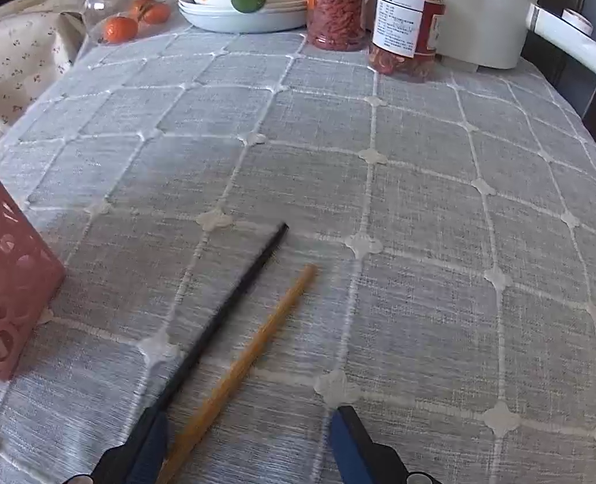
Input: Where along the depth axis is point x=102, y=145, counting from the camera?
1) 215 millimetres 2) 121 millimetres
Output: 1
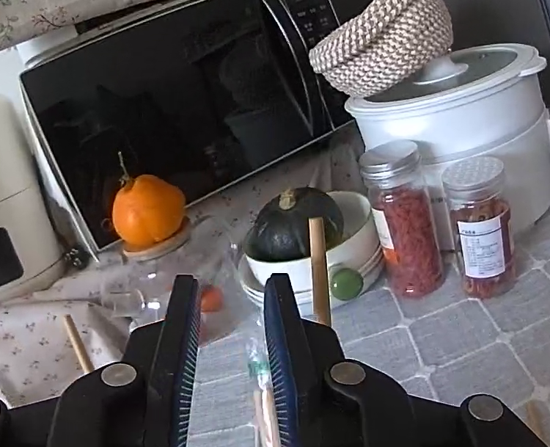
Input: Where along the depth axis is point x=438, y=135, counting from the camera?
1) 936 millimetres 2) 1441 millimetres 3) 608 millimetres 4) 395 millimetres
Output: 4
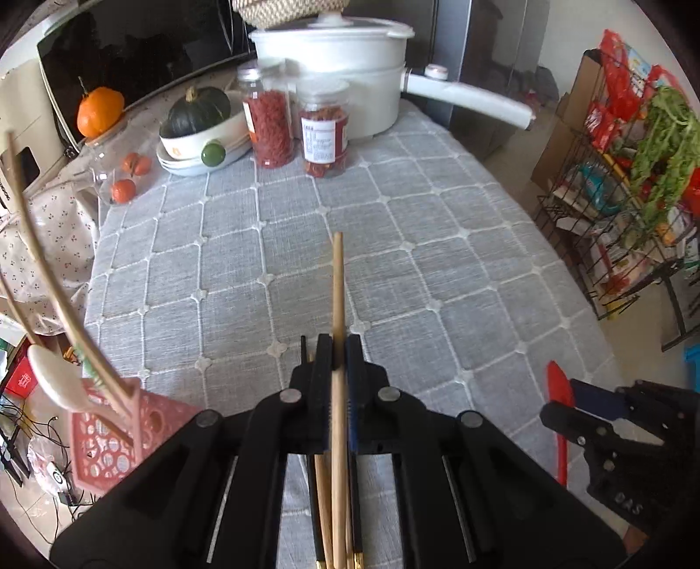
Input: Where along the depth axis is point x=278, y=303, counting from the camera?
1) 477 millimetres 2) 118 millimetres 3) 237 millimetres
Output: 3
